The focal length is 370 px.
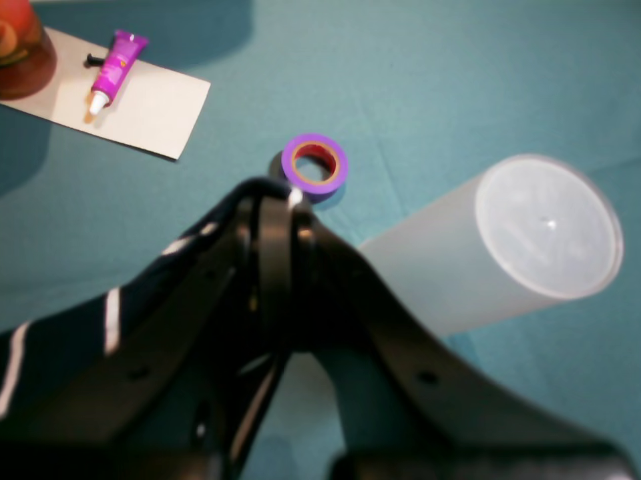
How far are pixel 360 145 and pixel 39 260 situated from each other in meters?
0.244

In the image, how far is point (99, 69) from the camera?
263 mm

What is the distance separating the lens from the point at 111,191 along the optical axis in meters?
0.238

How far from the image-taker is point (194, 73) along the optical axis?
28.5cm

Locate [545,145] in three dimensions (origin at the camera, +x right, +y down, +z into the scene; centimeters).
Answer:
(20.4, -8.6, 35.5)

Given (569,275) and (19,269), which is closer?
(569,275)

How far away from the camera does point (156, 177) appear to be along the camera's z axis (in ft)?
0.819

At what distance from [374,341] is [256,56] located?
11.92 inches

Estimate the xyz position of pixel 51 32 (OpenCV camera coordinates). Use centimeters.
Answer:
(-20.8, -16.2, 26.3)

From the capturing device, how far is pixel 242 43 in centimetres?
30.6

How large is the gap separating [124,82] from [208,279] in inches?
10.08

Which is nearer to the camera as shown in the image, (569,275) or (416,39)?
(569,275)

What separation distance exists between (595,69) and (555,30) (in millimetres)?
59

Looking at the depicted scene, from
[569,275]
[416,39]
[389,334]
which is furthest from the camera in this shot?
[416,39]

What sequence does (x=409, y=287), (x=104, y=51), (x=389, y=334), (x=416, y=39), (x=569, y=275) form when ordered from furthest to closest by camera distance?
(x=416, y=39)
(x=104, y=51)
(x=409, y=287)
(x=569, y=275)
(x=389, y=334)

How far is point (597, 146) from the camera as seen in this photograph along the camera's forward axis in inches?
14.70

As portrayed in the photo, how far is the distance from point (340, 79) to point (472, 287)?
22.8 centimetres

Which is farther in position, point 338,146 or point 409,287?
point 338,146

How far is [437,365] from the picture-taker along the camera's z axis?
0.200 ft

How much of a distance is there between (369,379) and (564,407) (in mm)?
282

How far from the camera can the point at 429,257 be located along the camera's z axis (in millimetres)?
178

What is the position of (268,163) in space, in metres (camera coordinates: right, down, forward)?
(-0.041, -0.058, 0.276)

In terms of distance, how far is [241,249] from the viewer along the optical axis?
0.092 meters
